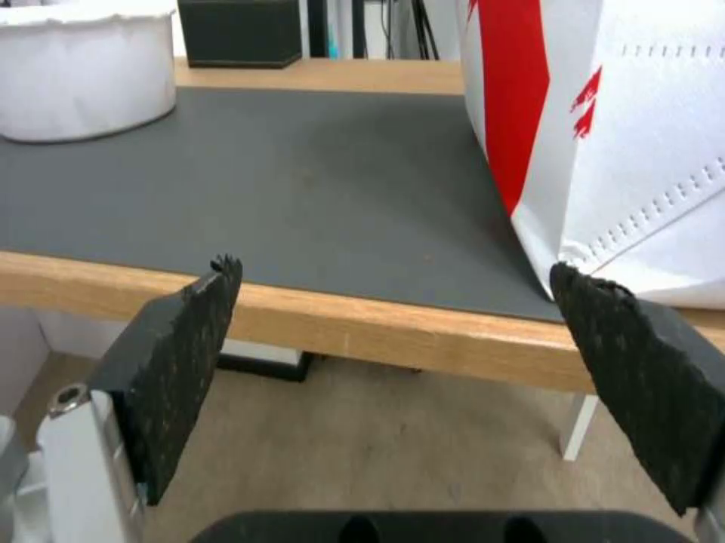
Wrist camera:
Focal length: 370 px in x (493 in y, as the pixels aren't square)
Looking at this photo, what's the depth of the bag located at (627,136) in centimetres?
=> about 18.4 cm
